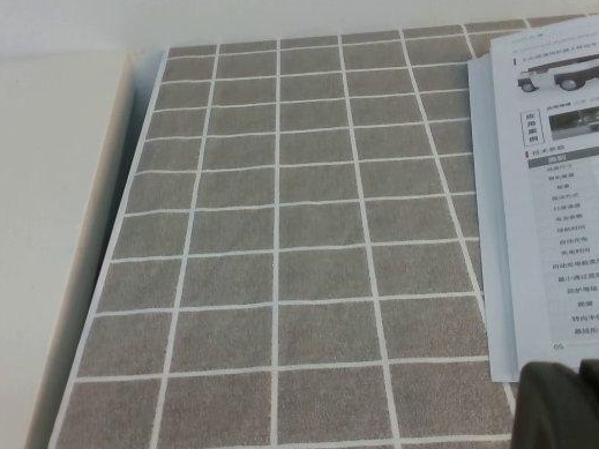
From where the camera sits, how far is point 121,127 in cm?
51.0

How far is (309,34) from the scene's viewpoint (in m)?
0.59

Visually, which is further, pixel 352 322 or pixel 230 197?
pixel 230 197

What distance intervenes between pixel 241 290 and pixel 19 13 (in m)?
0.35

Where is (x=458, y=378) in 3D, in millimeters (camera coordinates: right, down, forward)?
(68, 66, 298)

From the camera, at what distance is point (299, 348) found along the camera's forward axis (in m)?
0.32

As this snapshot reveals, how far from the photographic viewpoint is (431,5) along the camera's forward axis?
58.0cm

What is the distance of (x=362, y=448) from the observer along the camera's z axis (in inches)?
10.78

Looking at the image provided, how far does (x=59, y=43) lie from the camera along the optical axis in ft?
1.91

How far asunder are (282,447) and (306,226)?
0.14 meters

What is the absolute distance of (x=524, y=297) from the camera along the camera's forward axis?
0.33 metres

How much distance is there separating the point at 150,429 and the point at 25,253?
150 mm

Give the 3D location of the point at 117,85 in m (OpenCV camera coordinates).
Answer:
(-0.140, -0.106, 0.539)

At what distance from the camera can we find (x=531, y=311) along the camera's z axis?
0.32m

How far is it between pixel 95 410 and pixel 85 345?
3.9cm

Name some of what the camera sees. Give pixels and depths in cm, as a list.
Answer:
- booklet (576, 157): 38.6 cm

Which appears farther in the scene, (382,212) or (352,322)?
(382,212)

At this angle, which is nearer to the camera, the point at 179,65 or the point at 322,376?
the point at 322,376
